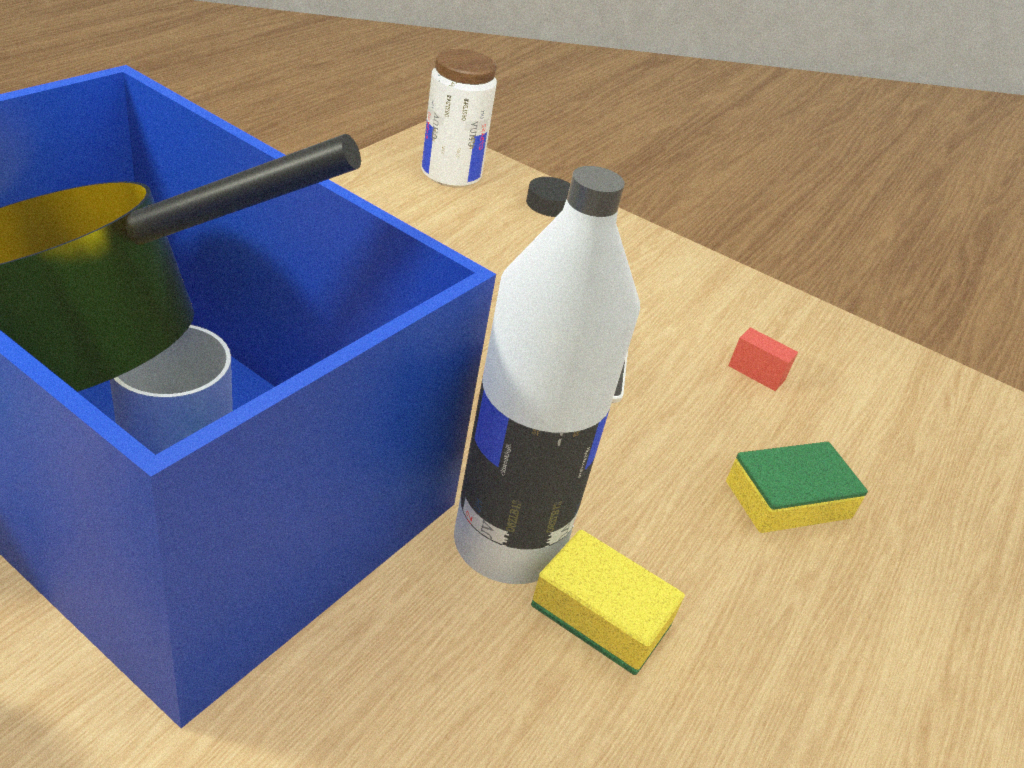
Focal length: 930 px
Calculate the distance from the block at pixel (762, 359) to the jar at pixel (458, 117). 44.6 cm
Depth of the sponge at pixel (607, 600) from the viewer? 64.4 cm
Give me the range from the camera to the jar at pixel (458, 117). 107.1 cm
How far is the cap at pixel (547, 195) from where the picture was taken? 111.2 cm
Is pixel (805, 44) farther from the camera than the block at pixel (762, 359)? Yep
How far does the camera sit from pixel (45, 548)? 56.8 cm
